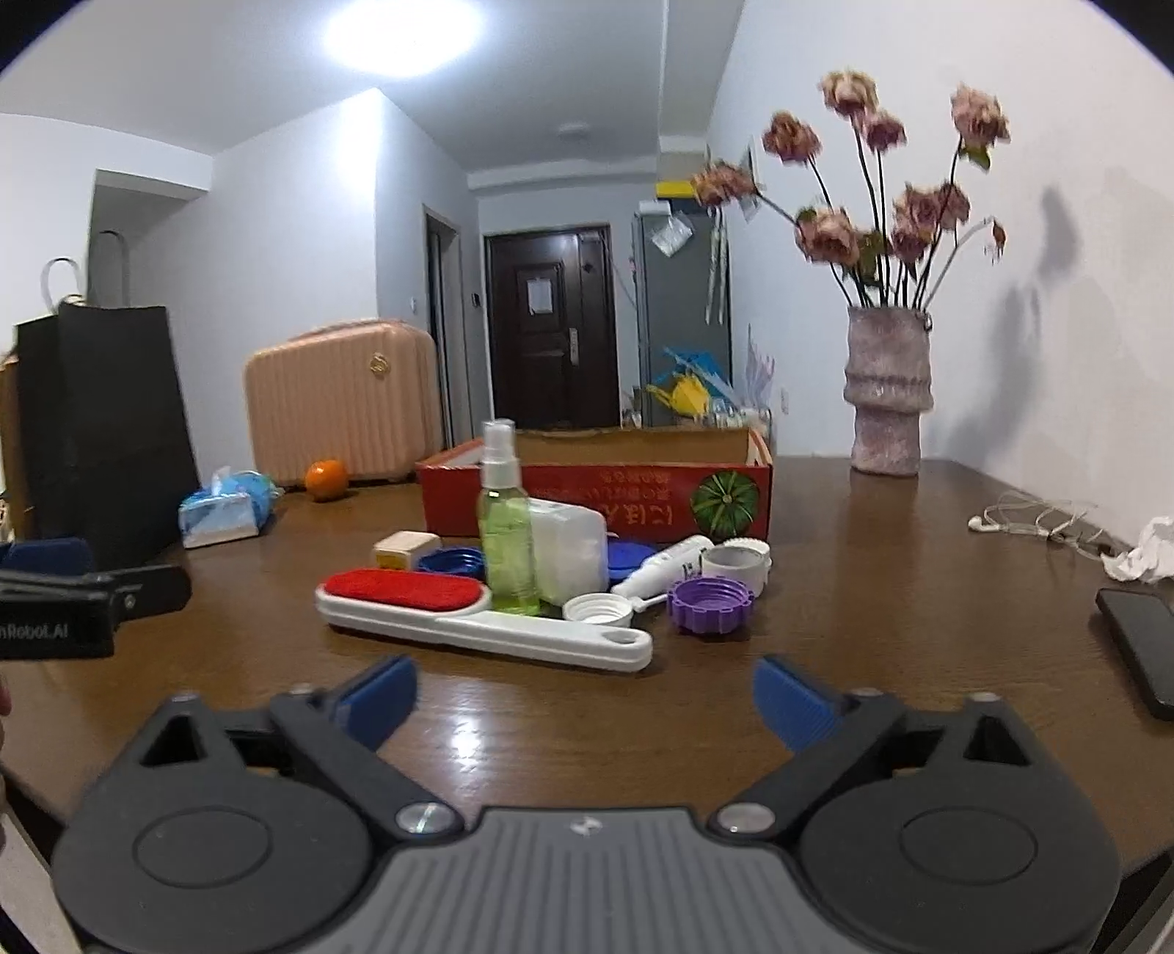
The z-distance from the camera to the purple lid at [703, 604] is 32.4 centimeters.
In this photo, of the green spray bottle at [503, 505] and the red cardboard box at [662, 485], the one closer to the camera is the green spray bottle.
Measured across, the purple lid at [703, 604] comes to 5.0 centimeters.
